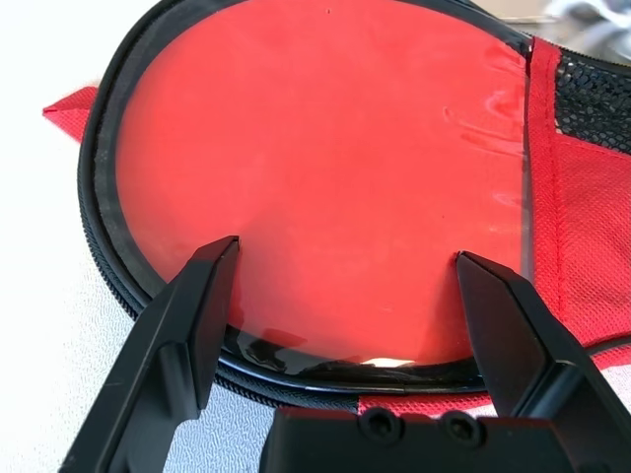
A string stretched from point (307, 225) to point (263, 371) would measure 5.1 centimeters.
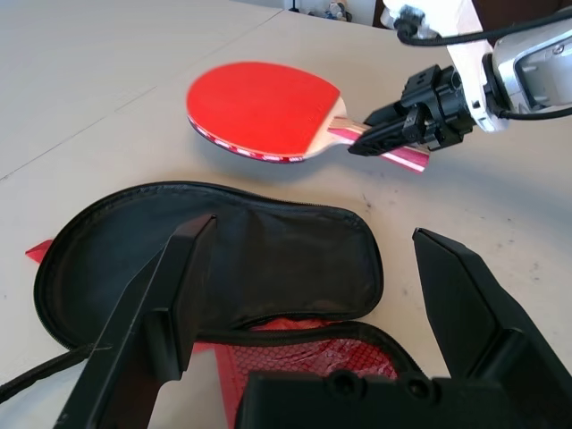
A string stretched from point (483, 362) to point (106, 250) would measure 29.9 centimeters.
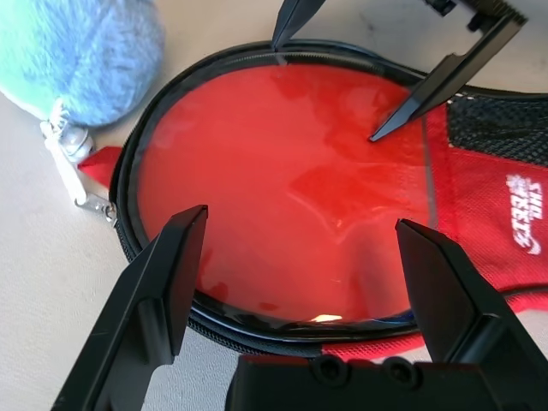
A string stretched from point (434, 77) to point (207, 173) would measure 14.0 centimeters.
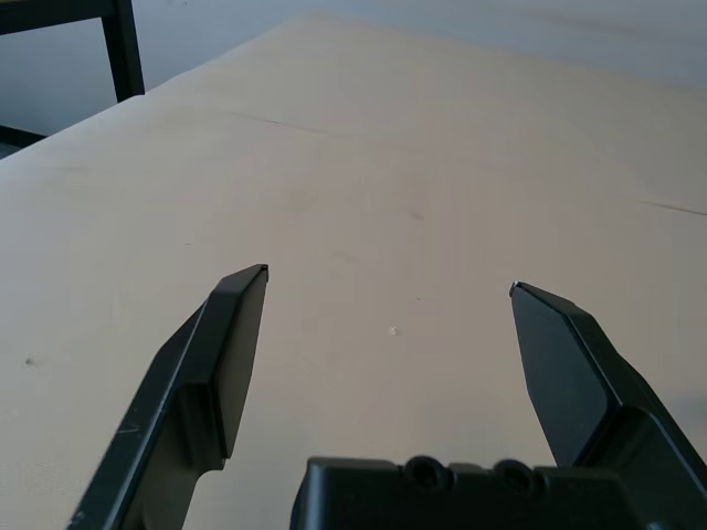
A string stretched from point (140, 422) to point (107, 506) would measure 1.4 centimeters.
